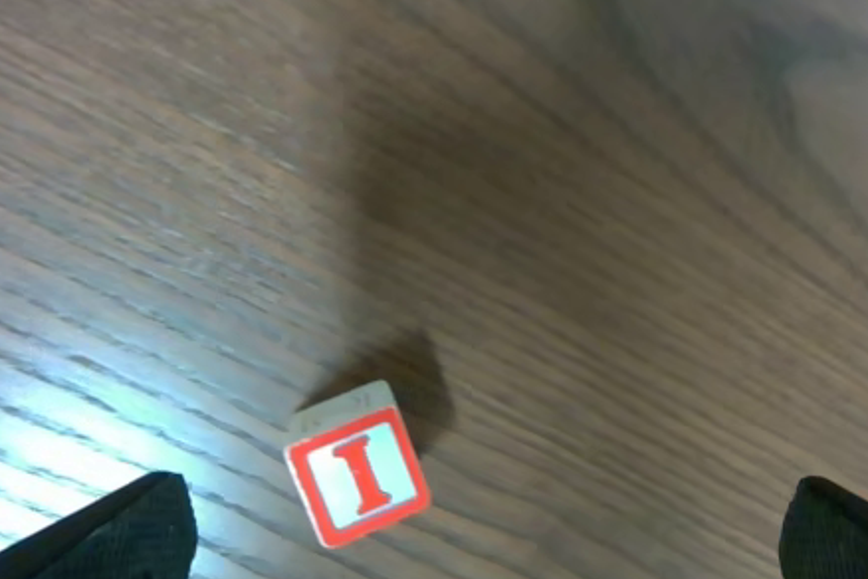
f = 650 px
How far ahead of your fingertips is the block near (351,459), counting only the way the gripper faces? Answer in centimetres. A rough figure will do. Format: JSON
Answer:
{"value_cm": 6}
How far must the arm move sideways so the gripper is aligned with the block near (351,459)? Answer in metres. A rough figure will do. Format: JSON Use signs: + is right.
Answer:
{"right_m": -0.03}
